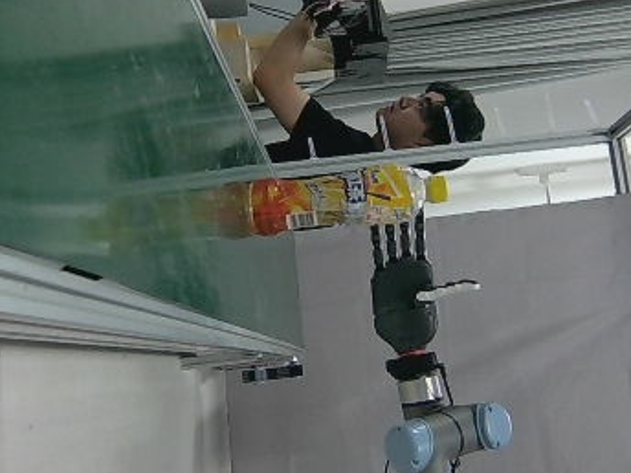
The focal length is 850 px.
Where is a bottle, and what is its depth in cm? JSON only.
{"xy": [378, 195], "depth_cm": 100.9}
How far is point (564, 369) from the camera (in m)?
1.778
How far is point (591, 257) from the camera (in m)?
1.814
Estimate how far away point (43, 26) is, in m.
0.309
